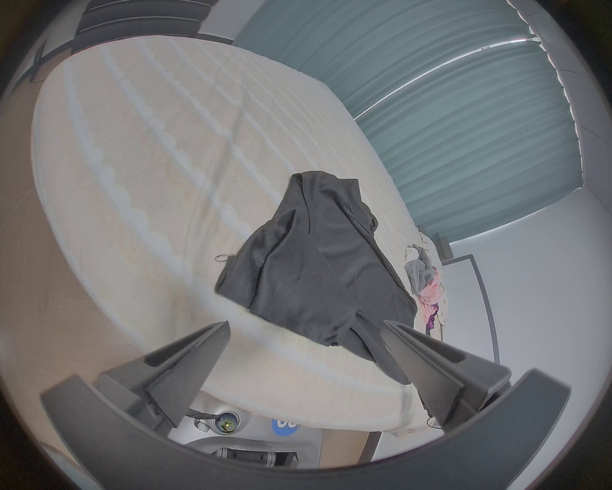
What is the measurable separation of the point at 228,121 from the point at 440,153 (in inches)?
67.18

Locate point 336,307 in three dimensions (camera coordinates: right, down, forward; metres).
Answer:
(0.046, 0.094, 0.236)

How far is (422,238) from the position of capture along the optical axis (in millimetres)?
1349

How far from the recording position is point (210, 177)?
0.162 m

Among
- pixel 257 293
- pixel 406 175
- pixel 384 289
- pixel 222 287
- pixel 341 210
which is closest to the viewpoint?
pixel 222 287

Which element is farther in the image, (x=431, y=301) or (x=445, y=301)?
(x=445, y=301)

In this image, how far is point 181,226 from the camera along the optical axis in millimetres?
130

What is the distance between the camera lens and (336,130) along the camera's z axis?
552 mm

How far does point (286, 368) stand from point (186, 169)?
0.241 m

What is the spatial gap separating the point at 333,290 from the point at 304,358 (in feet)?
0.347

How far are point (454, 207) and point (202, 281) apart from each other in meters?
2.059

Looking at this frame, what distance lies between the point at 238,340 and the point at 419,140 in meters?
1.755

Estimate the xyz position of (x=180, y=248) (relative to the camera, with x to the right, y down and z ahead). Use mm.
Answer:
(-110, 3, 125)

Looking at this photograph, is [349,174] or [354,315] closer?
[354,315]

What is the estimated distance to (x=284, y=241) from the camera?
205mm

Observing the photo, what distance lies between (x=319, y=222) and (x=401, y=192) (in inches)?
64.16

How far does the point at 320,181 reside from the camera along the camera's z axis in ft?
1.019

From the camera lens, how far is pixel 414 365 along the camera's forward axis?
0.189ft

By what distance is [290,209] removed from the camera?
0.236 metres

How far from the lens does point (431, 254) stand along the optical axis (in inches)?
46.24

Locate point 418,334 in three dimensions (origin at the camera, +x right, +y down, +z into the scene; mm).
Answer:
(56, 45, 66)

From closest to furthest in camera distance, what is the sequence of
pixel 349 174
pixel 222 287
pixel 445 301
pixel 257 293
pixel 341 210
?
pixel 222 287 → pixel 257 293 → pixel 341 210 → pixel 349 174 → pixel 445 301

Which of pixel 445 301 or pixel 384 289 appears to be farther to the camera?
pixel 445 301
